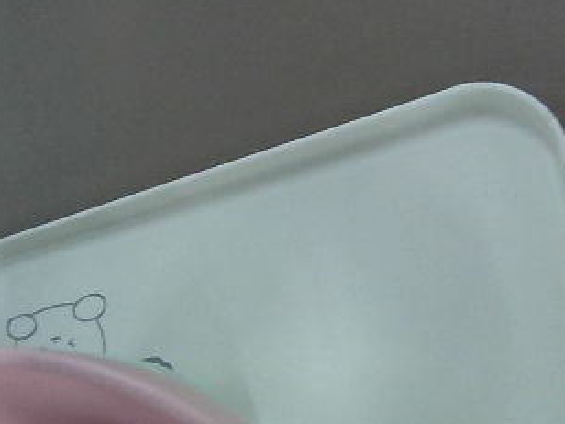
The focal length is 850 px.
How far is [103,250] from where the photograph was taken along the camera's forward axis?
398mm

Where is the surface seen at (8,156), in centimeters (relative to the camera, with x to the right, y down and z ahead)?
(-13.6, -2.7, 43.0)

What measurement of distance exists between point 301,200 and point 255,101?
5.0 centimetres

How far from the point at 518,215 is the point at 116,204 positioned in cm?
17.9

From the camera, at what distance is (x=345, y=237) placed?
348mm

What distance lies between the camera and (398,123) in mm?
339

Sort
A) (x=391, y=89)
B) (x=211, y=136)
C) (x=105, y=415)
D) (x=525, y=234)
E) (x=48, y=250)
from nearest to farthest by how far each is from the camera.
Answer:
(x=105, y=415) → (x=525, y=234) → (x=391, y=89) → (x=211, y=136) → (x=48, y=250)

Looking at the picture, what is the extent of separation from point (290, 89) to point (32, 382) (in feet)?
0.640

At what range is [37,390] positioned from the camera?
0.211 metres

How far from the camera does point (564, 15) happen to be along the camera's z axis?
0.322 metres

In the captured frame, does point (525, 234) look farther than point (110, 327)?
No

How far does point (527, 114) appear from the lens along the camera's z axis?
31.6 cm

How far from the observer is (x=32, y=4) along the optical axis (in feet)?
1.413

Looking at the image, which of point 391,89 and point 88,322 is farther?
point 88,322

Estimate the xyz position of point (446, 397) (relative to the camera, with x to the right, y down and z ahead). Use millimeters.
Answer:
(64, 72, 325)

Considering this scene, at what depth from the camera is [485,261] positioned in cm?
32.3

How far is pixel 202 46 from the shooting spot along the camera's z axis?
387mm

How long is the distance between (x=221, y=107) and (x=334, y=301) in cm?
10.2

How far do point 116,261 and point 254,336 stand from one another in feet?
0.258

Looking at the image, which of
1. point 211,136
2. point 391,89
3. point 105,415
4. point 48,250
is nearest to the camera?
point 105,415

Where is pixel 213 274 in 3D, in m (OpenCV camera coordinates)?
(-0.030, 0.028, 0.373)

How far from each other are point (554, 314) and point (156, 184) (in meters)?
0.185

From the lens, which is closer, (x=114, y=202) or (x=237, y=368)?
(x=237, y=368)
